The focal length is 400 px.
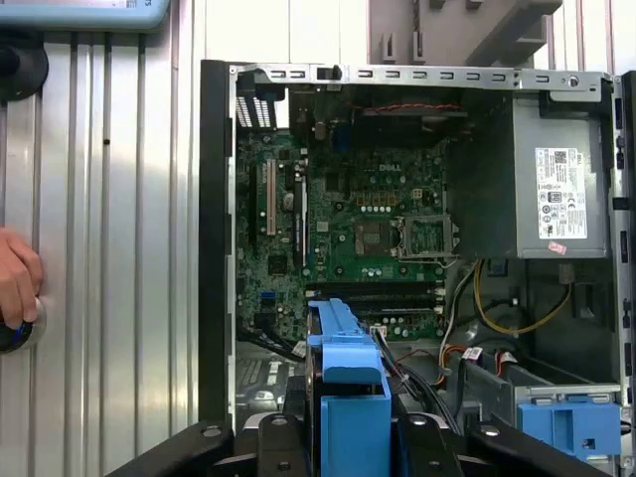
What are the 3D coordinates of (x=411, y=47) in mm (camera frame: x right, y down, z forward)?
(118, -243, 483)

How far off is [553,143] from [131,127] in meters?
0.450

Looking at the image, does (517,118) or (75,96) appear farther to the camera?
(75,96)

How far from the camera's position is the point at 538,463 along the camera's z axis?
0.321 ft

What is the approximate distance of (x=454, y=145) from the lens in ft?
1.481

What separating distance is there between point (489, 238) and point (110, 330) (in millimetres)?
427

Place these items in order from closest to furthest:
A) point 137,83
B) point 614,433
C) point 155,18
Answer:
1. point 614,433
2. point 155,18
3. point 137,83

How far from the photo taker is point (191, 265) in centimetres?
46.9

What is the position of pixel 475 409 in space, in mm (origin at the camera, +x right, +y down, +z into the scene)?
(157, 164, 386)

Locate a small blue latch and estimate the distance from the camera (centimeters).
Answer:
(566, 422), 31.4 centimeters

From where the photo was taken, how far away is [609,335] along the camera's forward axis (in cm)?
33.8

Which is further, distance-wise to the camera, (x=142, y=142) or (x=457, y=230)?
(x=142, y=142)

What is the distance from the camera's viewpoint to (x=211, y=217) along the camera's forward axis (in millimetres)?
297

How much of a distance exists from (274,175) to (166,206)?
137 millimetres

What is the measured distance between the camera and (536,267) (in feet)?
1.530

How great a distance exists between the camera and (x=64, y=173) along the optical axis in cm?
46.4

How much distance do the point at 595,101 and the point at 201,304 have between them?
359mm

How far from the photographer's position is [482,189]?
387 millimetres
